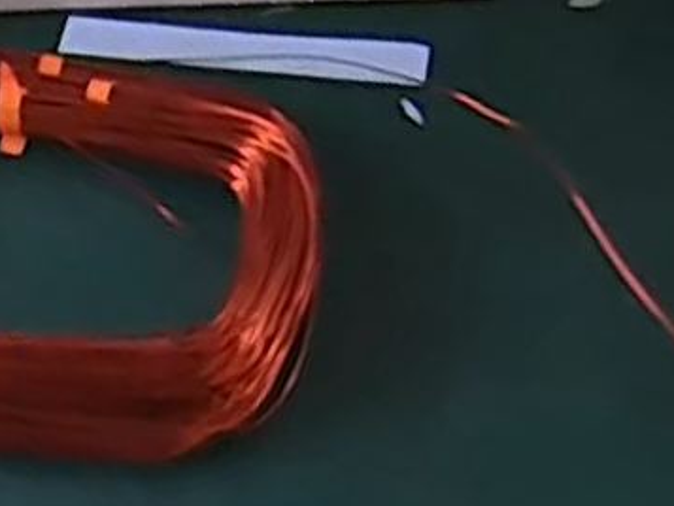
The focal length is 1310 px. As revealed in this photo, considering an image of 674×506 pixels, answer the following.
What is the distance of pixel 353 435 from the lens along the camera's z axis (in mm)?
333

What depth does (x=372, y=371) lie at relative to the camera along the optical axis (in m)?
0.343

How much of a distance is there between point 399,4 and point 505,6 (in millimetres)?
32

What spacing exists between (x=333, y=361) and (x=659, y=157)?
0.370 ft

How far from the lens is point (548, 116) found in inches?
15.20

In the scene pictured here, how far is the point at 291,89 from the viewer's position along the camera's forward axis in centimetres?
38.9

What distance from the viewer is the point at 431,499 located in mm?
323

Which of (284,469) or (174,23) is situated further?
(174,23)

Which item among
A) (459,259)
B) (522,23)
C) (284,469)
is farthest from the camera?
(522,23)

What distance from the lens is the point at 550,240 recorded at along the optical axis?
367mm

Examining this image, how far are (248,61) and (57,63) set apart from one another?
0.056 m

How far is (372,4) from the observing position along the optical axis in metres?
0.404

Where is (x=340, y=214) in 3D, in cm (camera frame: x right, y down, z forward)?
(0.1, -1.1, 36.9)

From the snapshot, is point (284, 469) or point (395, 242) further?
point (395, 242)

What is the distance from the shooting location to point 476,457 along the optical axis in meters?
0.330

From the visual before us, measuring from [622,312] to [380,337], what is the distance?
0.064 m

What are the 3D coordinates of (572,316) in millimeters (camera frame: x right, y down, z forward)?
(62, 17, 353)

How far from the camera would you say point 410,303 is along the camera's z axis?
355 mm

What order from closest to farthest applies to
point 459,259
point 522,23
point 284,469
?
1. point 284,469
2. point 459,259
3. point 522,23

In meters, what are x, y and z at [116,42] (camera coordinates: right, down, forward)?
(-0.067, -0.064, 0.397)

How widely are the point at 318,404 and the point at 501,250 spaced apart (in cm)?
7.0

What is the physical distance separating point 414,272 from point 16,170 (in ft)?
0.391
